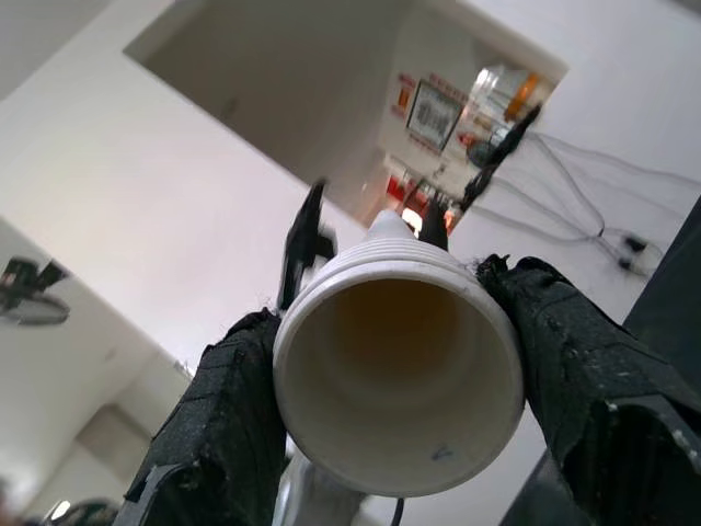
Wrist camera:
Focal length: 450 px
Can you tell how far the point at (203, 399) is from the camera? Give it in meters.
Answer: about 0.067 m
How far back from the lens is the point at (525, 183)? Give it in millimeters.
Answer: about 1061 mm
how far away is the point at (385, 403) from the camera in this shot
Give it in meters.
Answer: about 0.106 m
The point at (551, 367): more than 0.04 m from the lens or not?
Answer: yes
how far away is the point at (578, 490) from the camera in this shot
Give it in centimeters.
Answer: about 6.6 cm
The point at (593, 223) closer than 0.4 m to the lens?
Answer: no
